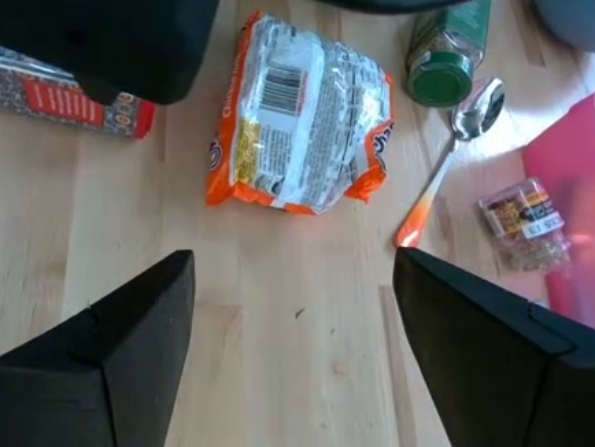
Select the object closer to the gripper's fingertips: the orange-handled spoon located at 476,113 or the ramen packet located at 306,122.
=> The ramen packet
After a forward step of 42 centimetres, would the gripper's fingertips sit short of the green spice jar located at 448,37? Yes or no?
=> No
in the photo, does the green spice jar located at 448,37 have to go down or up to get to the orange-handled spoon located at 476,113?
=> Down
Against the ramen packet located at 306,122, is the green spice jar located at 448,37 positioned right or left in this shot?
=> Right
